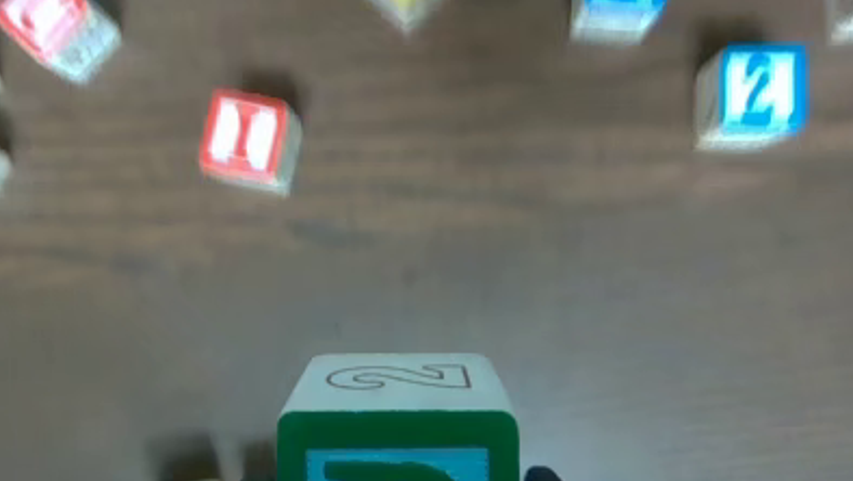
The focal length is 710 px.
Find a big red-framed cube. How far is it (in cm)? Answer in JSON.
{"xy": [247, 154], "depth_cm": 26.9}
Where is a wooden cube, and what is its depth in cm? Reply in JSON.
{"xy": [397, 438], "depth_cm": 7.7}
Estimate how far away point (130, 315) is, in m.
0.305
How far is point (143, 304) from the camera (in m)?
0.305
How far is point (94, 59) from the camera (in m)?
0.303
